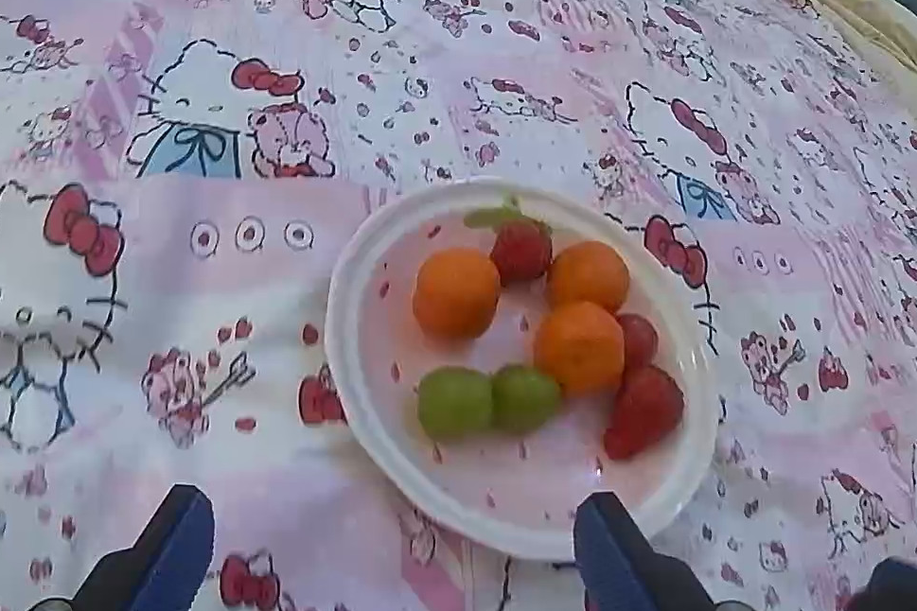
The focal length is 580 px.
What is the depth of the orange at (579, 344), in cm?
26.5
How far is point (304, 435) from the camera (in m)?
0.229
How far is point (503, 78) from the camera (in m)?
0.376
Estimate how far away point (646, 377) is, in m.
0.256
